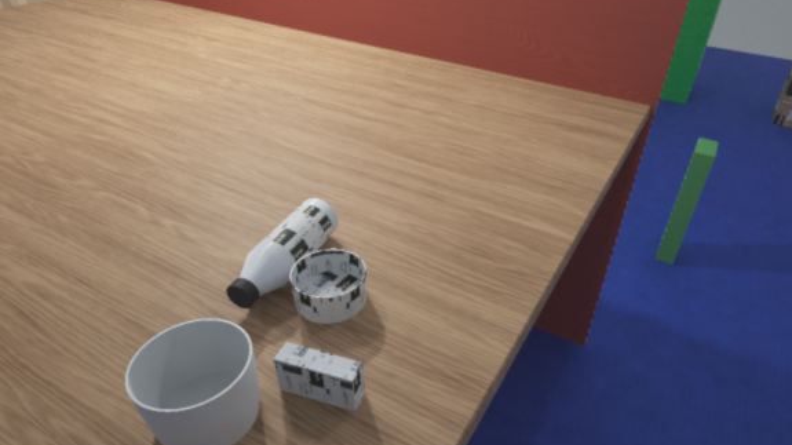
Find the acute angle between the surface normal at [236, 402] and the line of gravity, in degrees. 87°
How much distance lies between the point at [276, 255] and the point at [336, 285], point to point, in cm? 7.2 centimetres
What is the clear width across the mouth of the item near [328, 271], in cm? 7.5 centimetres
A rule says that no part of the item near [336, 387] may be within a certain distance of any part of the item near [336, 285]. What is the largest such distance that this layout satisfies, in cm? 6.2 centimetres
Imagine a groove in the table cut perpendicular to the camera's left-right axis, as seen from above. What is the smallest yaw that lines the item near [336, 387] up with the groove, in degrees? 69°
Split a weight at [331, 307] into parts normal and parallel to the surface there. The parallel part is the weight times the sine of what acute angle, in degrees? 88°
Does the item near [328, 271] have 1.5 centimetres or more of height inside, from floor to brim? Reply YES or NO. YES
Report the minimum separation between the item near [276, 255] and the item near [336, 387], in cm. 8.2 centimetres
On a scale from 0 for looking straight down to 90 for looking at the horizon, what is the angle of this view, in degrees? 55°
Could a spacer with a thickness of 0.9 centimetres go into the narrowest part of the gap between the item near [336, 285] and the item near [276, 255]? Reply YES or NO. NO
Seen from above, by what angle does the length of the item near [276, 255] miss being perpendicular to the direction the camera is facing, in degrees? 66°
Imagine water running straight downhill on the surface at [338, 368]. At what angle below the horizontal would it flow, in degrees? 1°
